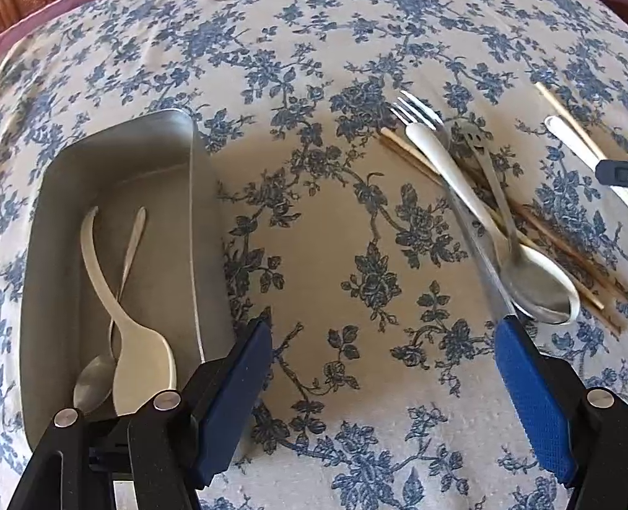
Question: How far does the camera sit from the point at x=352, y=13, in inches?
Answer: roughly 13.4 inches

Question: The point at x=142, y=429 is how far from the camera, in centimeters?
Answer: roughly 7.5 centimeters

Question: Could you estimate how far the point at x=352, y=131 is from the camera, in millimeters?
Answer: roughly 266 millimeters

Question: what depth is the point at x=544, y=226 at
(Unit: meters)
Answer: roughly 0.211 meters

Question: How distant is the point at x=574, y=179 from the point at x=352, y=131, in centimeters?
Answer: roughly 17.0 centimeters

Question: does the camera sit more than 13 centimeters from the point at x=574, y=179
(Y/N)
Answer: Y

